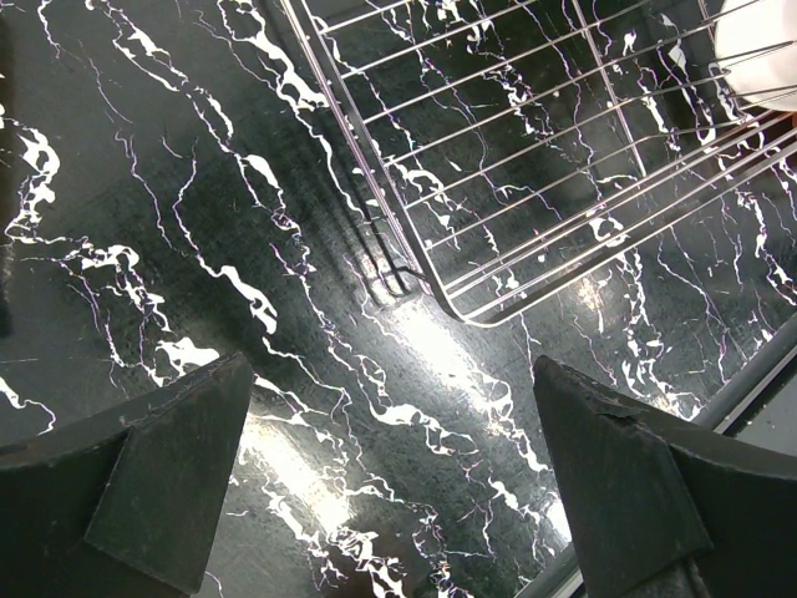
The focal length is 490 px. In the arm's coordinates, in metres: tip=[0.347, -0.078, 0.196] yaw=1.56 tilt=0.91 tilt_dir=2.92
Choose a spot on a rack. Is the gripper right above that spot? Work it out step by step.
Rack: at (529, 137)
Spot straight below the gripper: (325, 335)
Offset right in the picture ≈ 0.149 m
Offset up in the picture ≈ 0.149 m
Picture right, in the arm's axes = (cos(yaw), sin(yaw)) = (cos(1.56), sin(1.56)) = (0.011, 1.000)
Picture up, in the arm's axes = (-sin(yaw), cos(yaw)) = (-1.000, 0.011)
Move = offset right * picture right + offset up * picture up = 0.149 * (0.011, 1.000) + 0.149 * (-1.000, 0.011) = (-0.147, 0.151) m
New position = tip + move = (0.347, -0.078) + (-0.147, 0.151) = (0.200, 0.073) m
Distance to move = sqrt((-0.147)^2 + 0.151^2) = 0.211 m
Lined up (within 0.02 m)? 0.211 >= 0.02, so no
